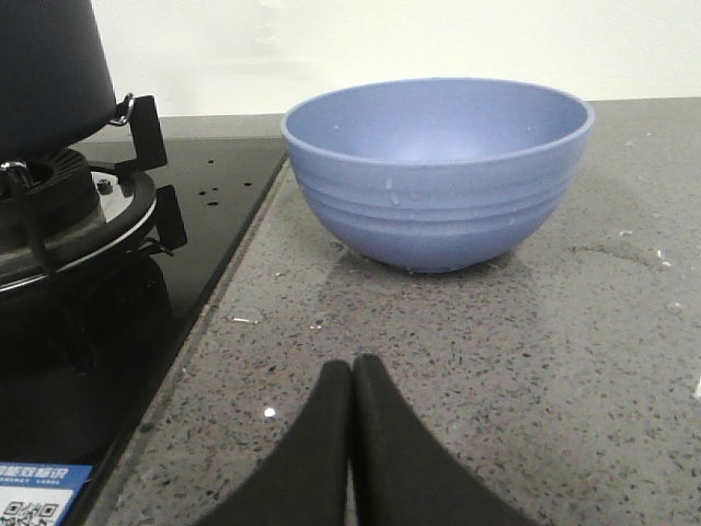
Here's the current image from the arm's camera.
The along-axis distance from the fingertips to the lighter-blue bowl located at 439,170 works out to 10.0 centimeters.
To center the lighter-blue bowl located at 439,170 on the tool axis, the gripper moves 3.3 centimeters to the right and 2.9 centimeters up.
